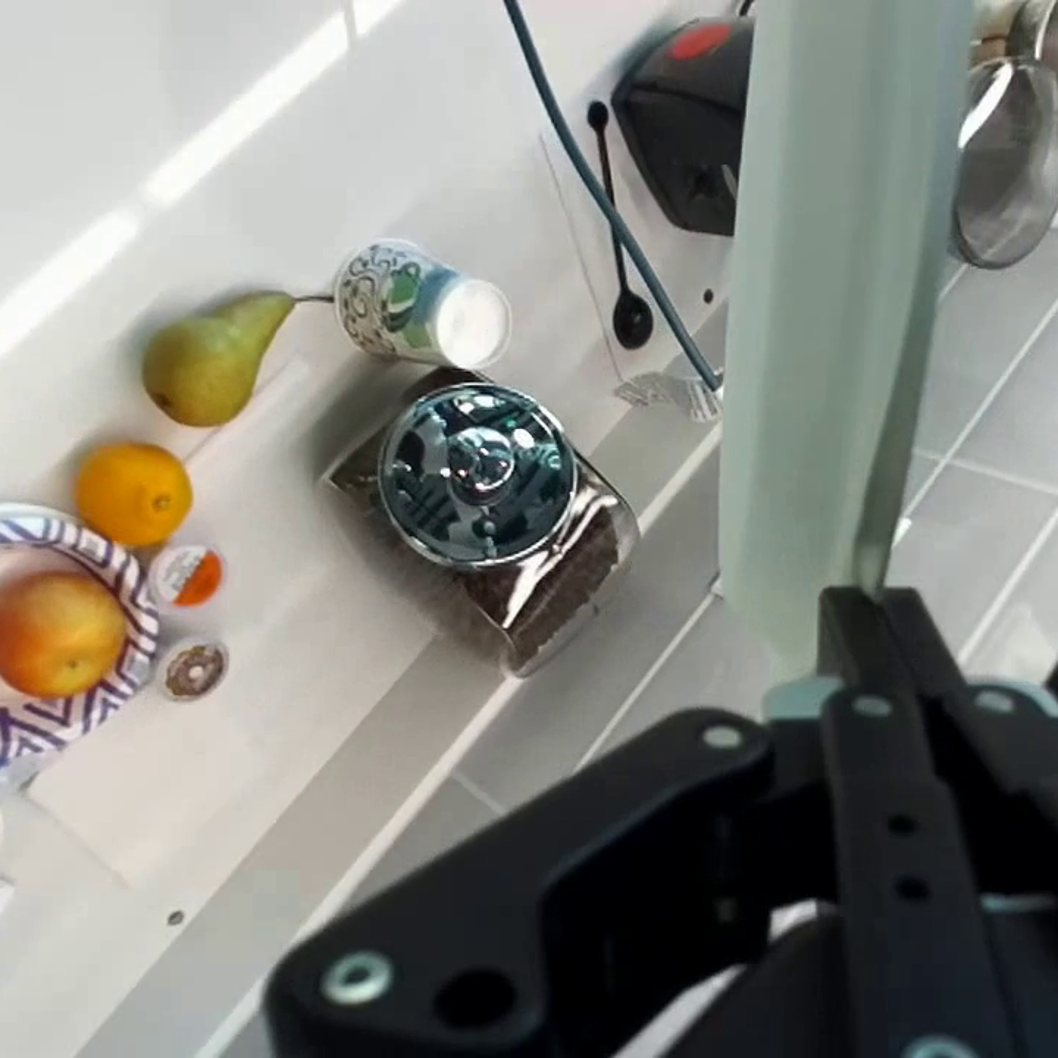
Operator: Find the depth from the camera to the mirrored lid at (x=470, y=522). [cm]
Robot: It's roughly 69.7 cm from the lens.
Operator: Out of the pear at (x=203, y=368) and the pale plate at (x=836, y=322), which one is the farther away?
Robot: The pear, I'd say.
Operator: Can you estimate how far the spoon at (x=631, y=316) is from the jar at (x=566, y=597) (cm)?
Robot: Roughly 31.1 cm in a straight line.
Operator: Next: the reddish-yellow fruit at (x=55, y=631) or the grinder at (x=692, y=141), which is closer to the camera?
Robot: The reddish-yellow fruit is in front.
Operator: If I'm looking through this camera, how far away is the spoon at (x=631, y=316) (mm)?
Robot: 956 mm.
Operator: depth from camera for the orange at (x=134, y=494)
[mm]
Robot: Depth: 664 mm.
